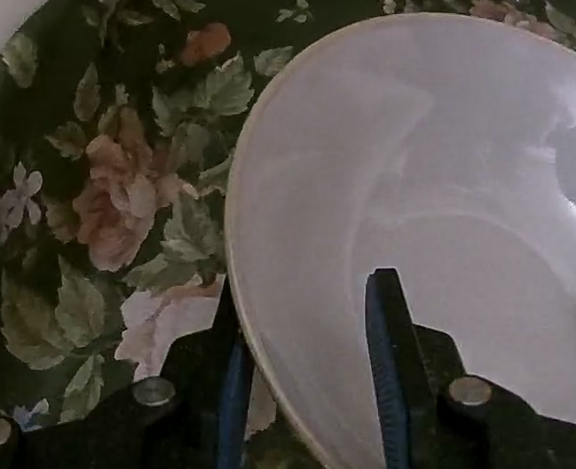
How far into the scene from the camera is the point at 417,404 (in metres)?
0.080

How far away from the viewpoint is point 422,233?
0.157 m

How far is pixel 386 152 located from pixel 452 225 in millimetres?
31

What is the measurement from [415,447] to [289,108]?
8.1cm

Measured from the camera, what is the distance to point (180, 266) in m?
0.161

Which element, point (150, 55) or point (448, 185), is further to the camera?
point (150, 55)

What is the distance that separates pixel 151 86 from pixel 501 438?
179 mm

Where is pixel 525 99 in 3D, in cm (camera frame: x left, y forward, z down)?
(-7.7, 16.1, -4.2)

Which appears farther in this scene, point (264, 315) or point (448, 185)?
point (448, 185)

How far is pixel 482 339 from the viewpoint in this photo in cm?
14.6

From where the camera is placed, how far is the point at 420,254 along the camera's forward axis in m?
0.154

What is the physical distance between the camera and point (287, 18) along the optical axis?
225 mm

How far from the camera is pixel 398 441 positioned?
77mm

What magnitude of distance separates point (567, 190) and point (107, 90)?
0.158 m

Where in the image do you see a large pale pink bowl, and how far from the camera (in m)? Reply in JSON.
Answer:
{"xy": [475, 198], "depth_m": 0.164}

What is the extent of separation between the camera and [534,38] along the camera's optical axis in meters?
0.153

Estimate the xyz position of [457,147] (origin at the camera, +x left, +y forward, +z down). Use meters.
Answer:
(-0.053, 0.162, -0.026)
